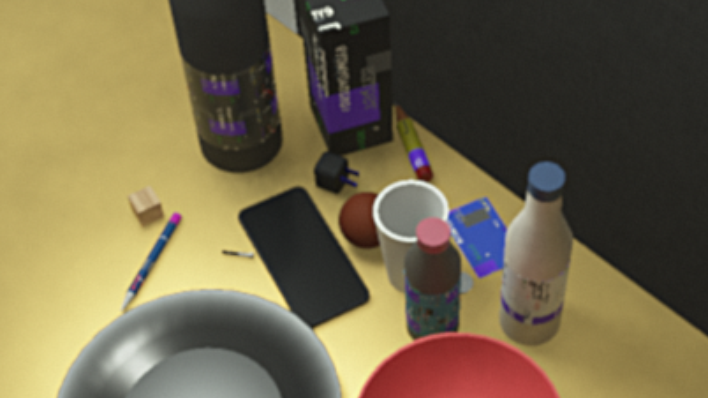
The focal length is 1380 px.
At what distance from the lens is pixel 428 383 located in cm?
126.7

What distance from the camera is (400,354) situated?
1.243m

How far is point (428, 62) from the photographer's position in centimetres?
205.9

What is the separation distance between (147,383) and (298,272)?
0.592 feet

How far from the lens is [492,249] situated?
1.378m

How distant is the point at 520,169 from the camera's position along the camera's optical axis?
205.3 cm

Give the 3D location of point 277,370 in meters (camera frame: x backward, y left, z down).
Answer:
(-1.301, 0.072, 0.161)

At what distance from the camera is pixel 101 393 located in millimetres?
1291

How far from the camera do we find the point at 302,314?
133.4cm

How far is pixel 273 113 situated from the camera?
1.411 metres

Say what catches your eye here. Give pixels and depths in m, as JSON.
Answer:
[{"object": "ball", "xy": [360, 221], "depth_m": 1.344}, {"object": "plug", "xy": [333, 173], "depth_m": 1.399}, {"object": "bottle", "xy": [432, 280], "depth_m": 1.224}]

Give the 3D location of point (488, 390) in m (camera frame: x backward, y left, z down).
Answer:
(-1.264, -0.124, 0.176)
